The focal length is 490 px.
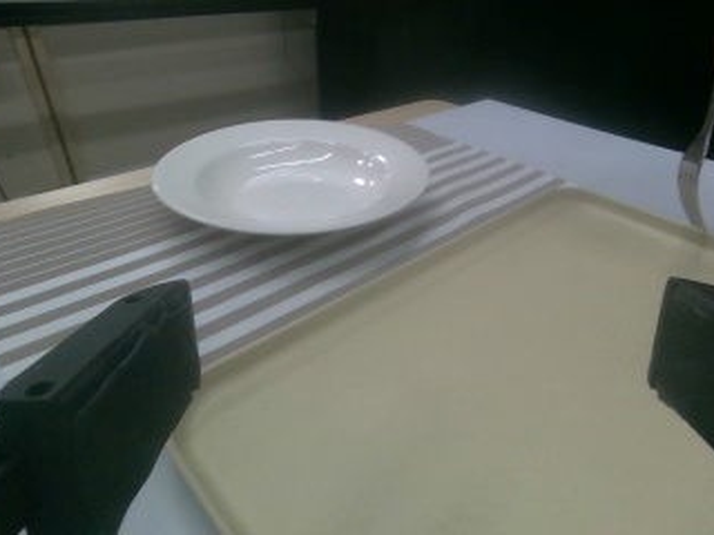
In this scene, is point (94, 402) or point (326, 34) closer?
point (94, 402)

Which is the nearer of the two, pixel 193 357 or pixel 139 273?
pixel 193 357

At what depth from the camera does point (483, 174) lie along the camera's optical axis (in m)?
0.463

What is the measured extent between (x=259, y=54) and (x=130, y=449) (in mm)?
1743

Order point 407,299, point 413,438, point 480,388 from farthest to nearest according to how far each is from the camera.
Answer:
point 407,299 → point 480,388 → point 413,438

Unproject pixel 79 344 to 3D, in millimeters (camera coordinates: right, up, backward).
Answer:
(-39, -11, -69)

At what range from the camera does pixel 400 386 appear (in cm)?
24.3

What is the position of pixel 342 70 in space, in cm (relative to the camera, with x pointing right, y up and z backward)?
(-4.3, 61.1, -149.7)

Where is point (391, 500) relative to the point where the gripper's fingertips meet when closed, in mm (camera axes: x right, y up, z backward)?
(1, -86, -81)

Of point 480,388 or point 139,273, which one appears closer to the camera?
point 480,388

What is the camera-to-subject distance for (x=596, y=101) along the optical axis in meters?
0.810

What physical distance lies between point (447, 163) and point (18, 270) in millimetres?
368

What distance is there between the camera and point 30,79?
1239 millimetres

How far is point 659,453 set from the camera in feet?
0.697

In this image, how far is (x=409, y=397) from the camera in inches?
9.33

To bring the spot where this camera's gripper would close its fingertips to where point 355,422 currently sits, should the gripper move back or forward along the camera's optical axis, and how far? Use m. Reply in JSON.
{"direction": "forward", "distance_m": 0.111}

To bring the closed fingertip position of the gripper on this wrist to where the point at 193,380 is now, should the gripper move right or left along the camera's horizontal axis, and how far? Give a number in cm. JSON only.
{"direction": "left", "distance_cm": 4.3}

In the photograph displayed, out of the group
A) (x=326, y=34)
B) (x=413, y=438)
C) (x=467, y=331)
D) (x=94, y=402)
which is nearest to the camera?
(x=94, y=402)

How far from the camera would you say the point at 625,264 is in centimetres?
33.8

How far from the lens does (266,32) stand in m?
1.605

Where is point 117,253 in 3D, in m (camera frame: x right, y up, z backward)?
(-0.165, 0.010, -0.338)

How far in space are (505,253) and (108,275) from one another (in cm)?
26.9

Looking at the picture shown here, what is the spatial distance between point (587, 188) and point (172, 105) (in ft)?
4.528

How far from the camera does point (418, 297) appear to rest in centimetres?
30.0

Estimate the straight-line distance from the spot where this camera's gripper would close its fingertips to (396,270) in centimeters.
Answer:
19.2

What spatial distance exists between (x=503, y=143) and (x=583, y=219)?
0.180 meters

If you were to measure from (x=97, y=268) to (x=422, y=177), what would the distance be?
0.239 metres
